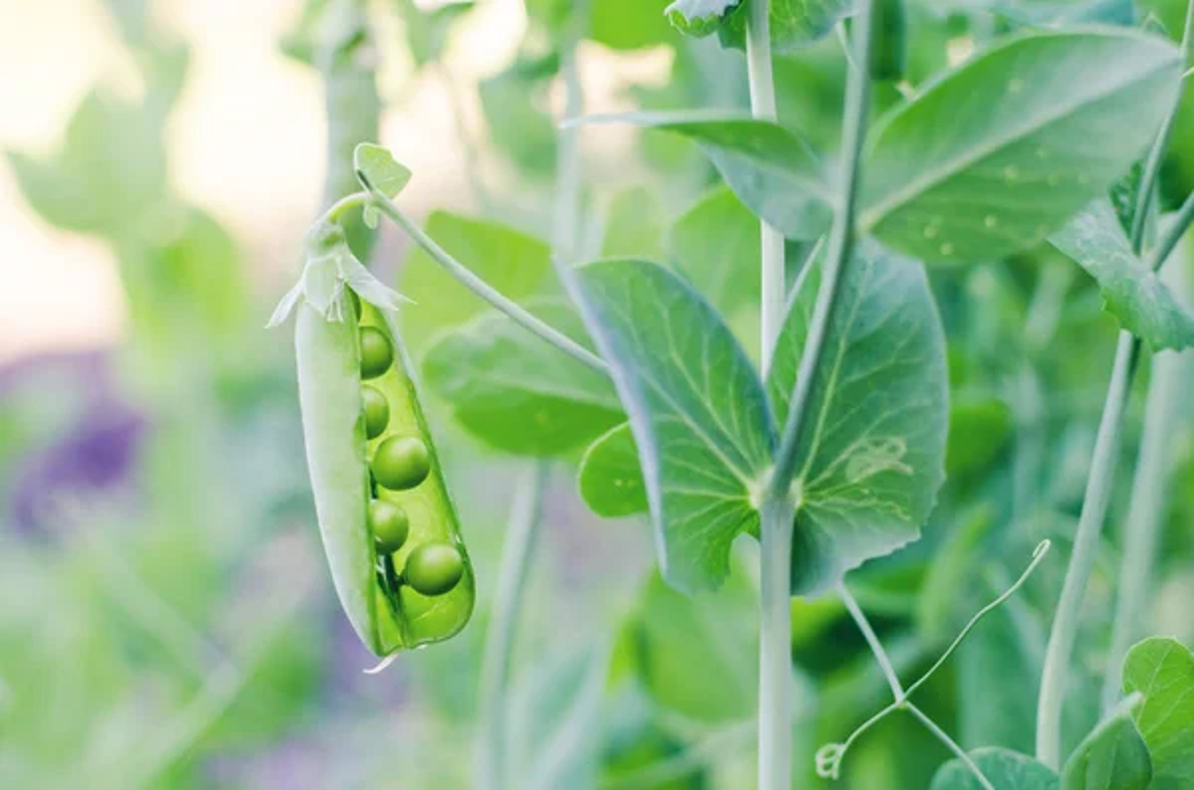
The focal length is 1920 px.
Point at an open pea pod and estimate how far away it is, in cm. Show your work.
Location: (377, 464)
Edge pixels: (325, 257), (416, 643)
Size in the image = √((416 − 325)² + (643 − 257)²) = 397 px
Actual size ≈ 6.6 cm
Depth = focal length × actual size / size in the image = 1920 × 6.6 / 397 = 31.9 cm
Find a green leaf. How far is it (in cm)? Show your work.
Location: (864, 414)
Edge pixels: (840, 578), (884, 251)
Size in the image = √((884 − 840)² + (578 − 251)²) = 330 px
Actual size ≈ 5.5 cm
Depth = focal length × actual size / size in the image = 1920 × 5.5 / 330 = 32.0 cm
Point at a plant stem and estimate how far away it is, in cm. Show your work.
Location: (1081, 556)
Edge pixels: (1041, 759), (1129, 333)
Size in the image = √((1129 − 1041)² + (759 − 333)²) = 435 px
Actual size ≈ 7.5 cm
Depth = focal length × actual size / size in the image = 1920 × 7.5 / 435 = 33.1 cm
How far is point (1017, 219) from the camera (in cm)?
27.9
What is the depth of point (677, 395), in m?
0.31
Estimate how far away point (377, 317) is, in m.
0.32
